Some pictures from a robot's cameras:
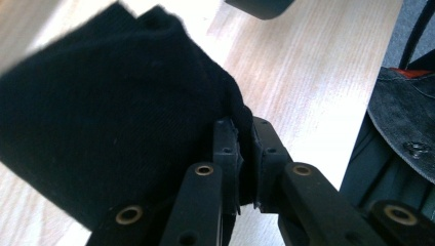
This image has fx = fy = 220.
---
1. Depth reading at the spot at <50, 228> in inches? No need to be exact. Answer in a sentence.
The spot at <50, 228> sits 4 inches from the camera.
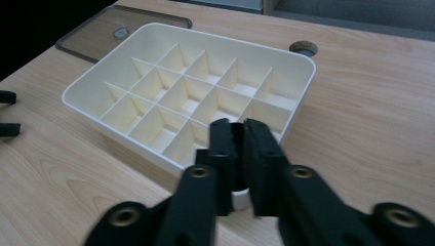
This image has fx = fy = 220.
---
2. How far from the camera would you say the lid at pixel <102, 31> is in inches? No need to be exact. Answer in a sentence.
From the lens, the lid at pixel <102, 31> is about 22 inches away.
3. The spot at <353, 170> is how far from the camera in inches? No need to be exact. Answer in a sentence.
Along the camera's viewing axis, the spot at <353, 170> is 10 inches out.
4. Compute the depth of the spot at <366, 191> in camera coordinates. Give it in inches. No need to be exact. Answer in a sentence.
The camera is separated from the spot at <366, 191> by 10 inches.
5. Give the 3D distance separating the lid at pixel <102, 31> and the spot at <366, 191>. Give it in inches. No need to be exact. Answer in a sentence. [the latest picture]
The distance from the lid at pixel <102, 31> to the spot at <366, 191> is 24 inches.
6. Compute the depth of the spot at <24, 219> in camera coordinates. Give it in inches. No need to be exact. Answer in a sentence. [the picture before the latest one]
The camera sees the spot at <24, 219> at a depth of 4 inches.
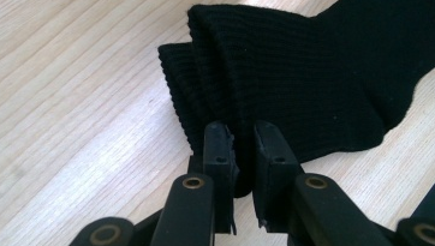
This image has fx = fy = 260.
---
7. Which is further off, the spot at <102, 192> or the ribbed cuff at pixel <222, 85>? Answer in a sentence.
Ranking the spot at <102, 192> and the ribbed cuff at pixel <222, 85> by depth, the farther comes out as the spot at <102, 192>.
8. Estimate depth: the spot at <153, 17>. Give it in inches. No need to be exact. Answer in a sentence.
Seen from the camera, the spot at <153, 17> lies at a depth of 7 inches.
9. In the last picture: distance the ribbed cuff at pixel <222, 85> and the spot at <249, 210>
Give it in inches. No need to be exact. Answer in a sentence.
A string stretched from the ribbed cuff at pixel <222, 85> to the spot at <249, 210> would measure 4 inches.
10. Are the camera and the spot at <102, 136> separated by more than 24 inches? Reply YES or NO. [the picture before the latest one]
NO
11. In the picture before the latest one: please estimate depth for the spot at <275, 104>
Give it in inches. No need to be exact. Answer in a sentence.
The camera sees the spot at <275, 104> at a depth of 13 inches.
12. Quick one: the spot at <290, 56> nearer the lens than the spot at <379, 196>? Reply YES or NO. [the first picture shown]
YES
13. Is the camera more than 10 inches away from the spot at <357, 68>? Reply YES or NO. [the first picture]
NO
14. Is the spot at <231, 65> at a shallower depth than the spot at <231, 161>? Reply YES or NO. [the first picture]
NO
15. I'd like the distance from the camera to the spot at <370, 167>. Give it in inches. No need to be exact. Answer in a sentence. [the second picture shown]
The camera is separated from the spot at <370, 167> by 10 inches.
